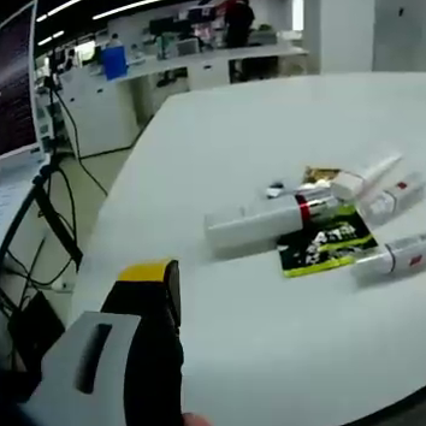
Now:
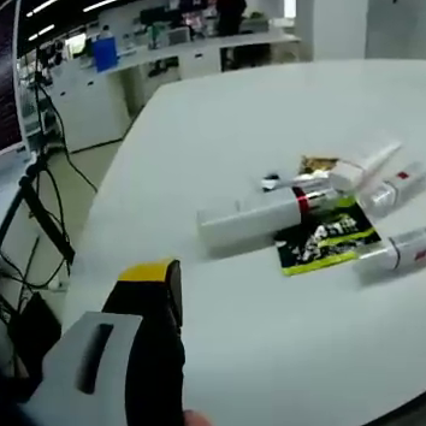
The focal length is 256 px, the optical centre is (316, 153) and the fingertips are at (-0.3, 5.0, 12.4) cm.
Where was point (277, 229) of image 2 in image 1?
[280, 233]
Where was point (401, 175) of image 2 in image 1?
[400, 185]
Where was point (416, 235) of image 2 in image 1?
[411, 242]
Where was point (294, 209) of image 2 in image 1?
[296, 215]
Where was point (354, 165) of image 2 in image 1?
[355, 175]
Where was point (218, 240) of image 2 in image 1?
[223, 243]
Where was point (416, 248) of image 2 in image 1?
[411, 254]
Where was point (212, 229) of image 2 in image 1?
[218, 232]
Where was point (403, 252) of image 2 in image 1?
[398, 257]
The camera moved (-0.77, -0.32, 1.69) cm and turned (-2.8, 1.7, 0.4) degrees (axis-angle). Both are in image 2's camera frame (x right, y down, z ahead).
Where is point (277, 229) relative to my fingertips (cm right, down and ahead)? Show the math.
In image 1: (280, 233)
Lens distortion: small
Corrected for the turn = (280, 233) rotated by (2.8, -1.7, -0.4) degrees = (273, 220)
Disparity in y = 220 - 229 = -9 px, too small to triangulate
Depth ~ 28.5 cm
Right of the camera ~ -4.5 cm
Down from the camera ~ 8.8 cm
From the fingertips = (right, down, depth) - fingertips = (-4.5, 8.8, 28.5) - (-0.3, 5.0, 12.4) = (-4.2, 3.8, 16.1) cm
Would closing now pinch that exact spot? no
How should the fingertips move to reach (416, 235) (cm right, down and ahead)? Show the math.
In image 1: (411, 242)
Lens distortion: noticeable, but triangulation still works here
Corrected for the turn = (411, 242) rotated by (2.8, -1.7, -0.4) degrees = (402, 227)
Disparity in x = 402 - 416 = -14 px
Pixels from centre = 402 - 316 = 86 px
Depth = (focal length * move right - pixels from centre * move ahead) / disparity = (256 * (-0.77) - 86 * 1.69) / (-14) = (-197.12 - 145.34) / (-14) = -342.46 / (-14) = 24.5 cm
Right of the camera ~ 10.6 cm
Down from the camera ~ 8.6 cm
From the fingertips = (right, down, depth) - fingertips = (10.6, 8.6, 24.5) - (-0.3, 5.0, 12.4) = (10.9, 3.6, 12.1) cm
Would closing now pinch that exact spot? no
